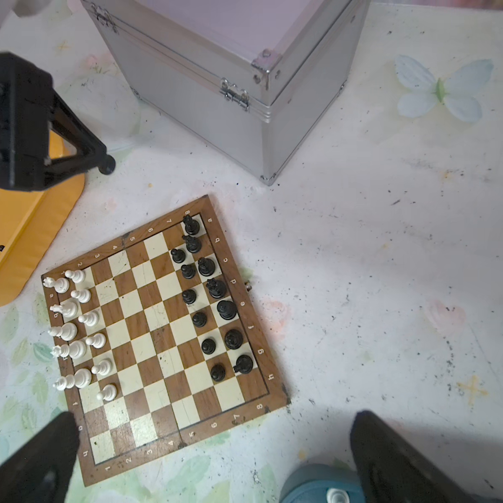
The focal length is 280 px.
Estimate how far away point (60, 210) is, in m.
0.376
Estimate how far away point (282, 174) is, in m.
0.352
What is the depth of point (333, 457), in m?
0.280
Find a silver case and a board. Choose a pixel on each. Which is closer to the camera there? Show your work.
Silver case: pixel (257, 131), depth: about 26.8 cm
Board: pixel (170, 407), depth: about 30.4 cm
Comparison: 26.8 < 30.4
Closer to the camera: silver case
